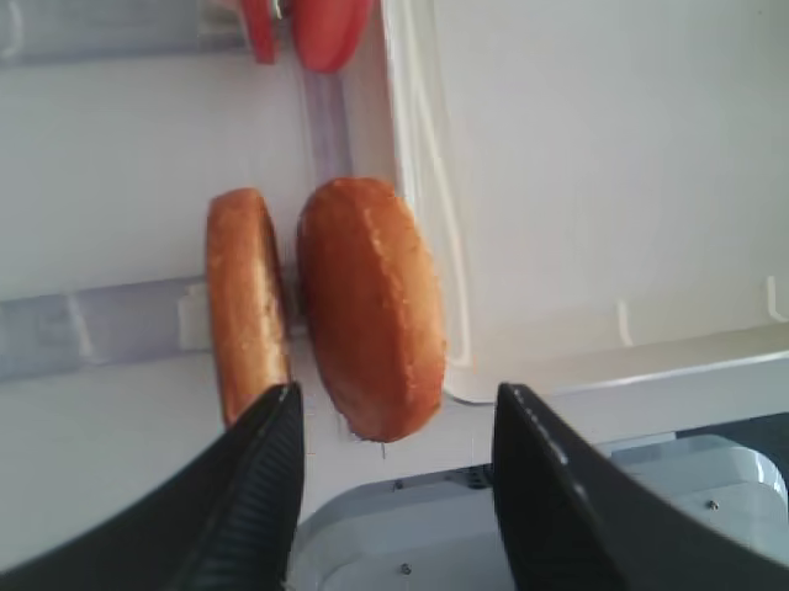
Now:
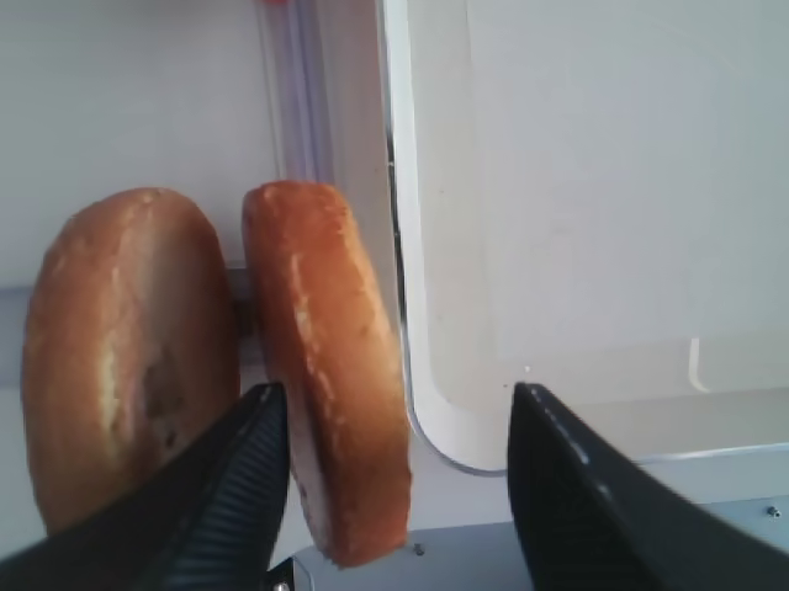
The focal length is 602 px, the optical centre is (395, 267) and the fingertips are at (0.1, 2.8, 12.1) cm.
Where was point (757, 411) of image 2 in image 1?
[669, 354]
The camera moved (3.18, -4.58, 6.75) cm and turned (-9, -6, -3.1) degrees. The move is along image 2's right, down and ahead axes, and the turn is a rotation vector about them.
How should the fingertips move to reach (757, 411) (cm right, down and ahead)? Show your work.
Same point in image 1: (669, 354)
Lens distortion: small
Without the rotation = (669, 354) rotated by (9, 6, 3.1) degrees = (742, 278)
Shift in y = 278 − 411 = -133 px
Pixels from centre = 278 − 267 = 11 px
Depth = (focal length × move down − pixels from centre × move ahead) / shift = (602 × (-4.58) − 11 × 6.75) / (-133) = (-2757.16 − 74.25) / (-133) = -2831.41 / (-133) = 21.3 cm
Right of the camera ≈ 12.6 cm
Down from the camera ≈ 5.0 cm
Offset = (right, down, depth) − fingertips = (12.6, 5.0, 21.3) − (0.1, 2.8, 12.1) = (12.5, 2.2, 9.2) cm
Would the fingertips close on that exact spot? no
